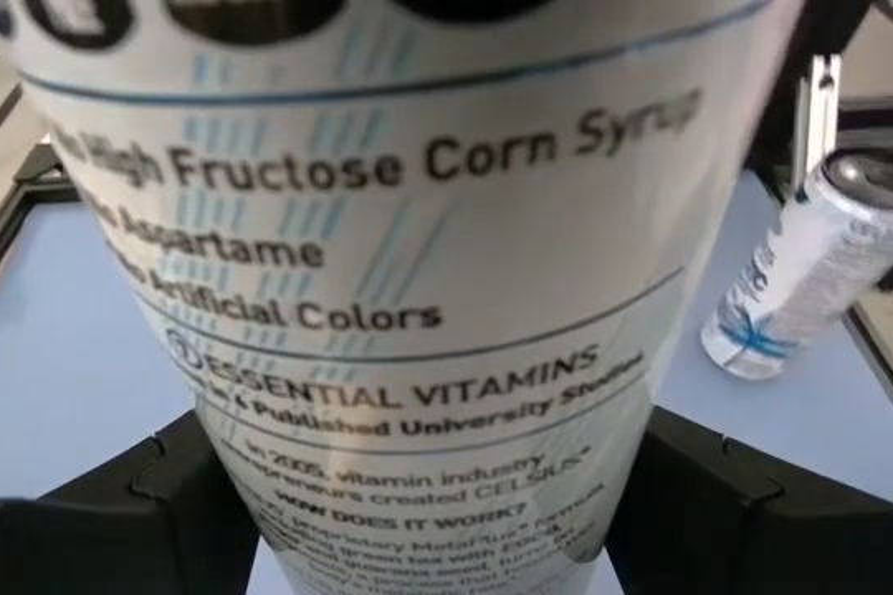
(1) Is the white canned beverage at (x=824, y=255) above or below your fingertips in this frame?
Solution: above
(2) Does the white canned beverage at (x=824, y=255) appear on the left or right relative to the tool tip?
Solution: right
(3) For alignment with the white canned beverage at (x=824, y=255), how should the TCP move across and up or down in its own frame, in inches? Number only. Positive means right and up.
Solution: 9.5, -0.8
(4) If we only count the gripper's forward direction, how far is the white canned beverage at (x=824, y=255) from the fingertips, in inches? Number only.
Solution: 7.5
